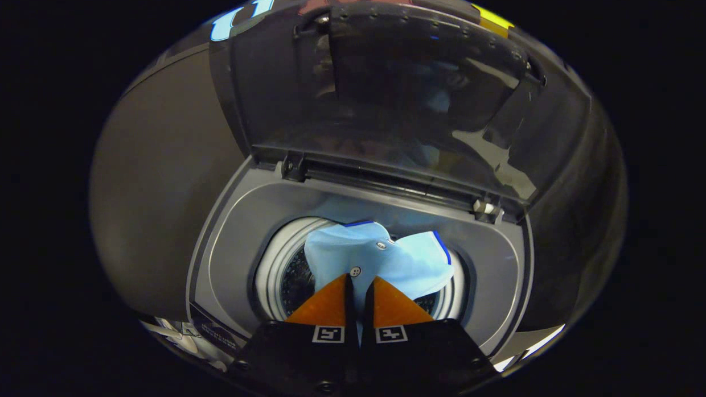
Q1. Say the depth of the surface at (322, 321).
1: 1.5 inches
2: 3.0 inches
3: 0.4 inches
4: 0.8 inches
A1. 2

Q2. How far from the camera would you say the surface at (364, 128) is?
1: 14.3 inches
2: 3.6 inches
3: 7.2 inches
4: 28.4 inches
A2. 3

Q3. Range to the surface at (386, 292)?
1: 4.2 inches
2: 2.2 inches
3: 1.2 inches
4: 0.6 inches
A3. 1

Q4. I'm trying to tell which is farther from the camera, the surface at (345, 306) or the surface at (307, 160).
1: the surface at (307, 160)
2: the surface at (345, 306)
A4. 1

Q5. What's the camera depth reading for the surface at (385, 140)?
1: 4.8 inches
2: 7.4 inches
3: 3.1 inches
4: 2.0 inches
A5. 2

Q6. How far away from the viewer does the surface at (334, 298) sit?
1: 6.1 inches
2: 4.1 inches
A6. 2

Q7. How much is the distance from the surface at (364, 128) to the surface at (345, 306)?
1: 7.3 inches
2: 14.7 inches
A7. 1

